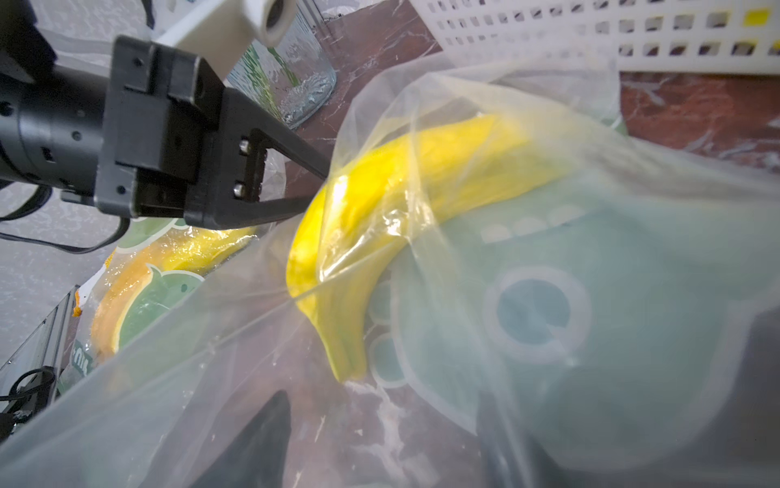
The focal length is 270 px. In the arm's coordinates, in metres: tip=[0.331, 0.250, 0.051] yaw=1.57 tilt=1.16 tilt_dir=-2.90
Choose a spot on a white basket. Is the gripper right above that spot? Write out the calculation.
White basket: pixel (705, 36)
Spot straight below the gripper: (428, 418)
Offset right in the image ≈ 0.159 m
Offset up in the image ≈ 0.133 m
Image right, in the arm's axes = (cos(yaw), sin(yaw)) = (cos(1.57), sin(1.57)) = (0.001, 1.000)
Image up, in the arm's axes = (-sin(yaw), cos(yaw)) = (-1.000, 0.001)
Move = offset right × image right + offset up × image up = 0.159 × (0.001, 1.000) + 0.133 × (-1.000, 0.001) = (-0.133, 0.159) m
New position = tip + move = (0.331, 0.250) + (-0.133, 0.159) = (0.198, 0.409) m
Length of the move = √((-0.133)² + 0.159²) = 0.207 m
Lined up (within 0.02 m)? 0.207 ≥ 0.02, so no
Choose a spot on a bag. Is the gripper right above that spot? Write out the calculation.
Bag: pixel (526, 270)
Spot straight below the gripper: (428, 418)
Offset right in the image ≈ 0.058 m
Offset up in the image ≈ 0.051 m
Image right, in the arm's axes = (cos(yaw), sin(yaw)) = (cos(1.57), sin(1.57)) = (0.001, 1.000)
Image up, in the arm's axes = (-sin(yaw), cos(yaw)) = (-1.000, 0.001)
Move = offset right × image right + offset up × image up = 0.058 × (0.001, 1.000) + 0.051 × (-1.000, 0.001) = (-0.051, 0.058) m
New position = tip + move = (0.331, 0.250) + (-0.051, 0.058) = (0.280, 0.308) m
Length of the move = √((-0.051)² + 0.058²) = 0.077 m
Lined up (within 0.02 m)? 0.077 ≥ 0.02, so no
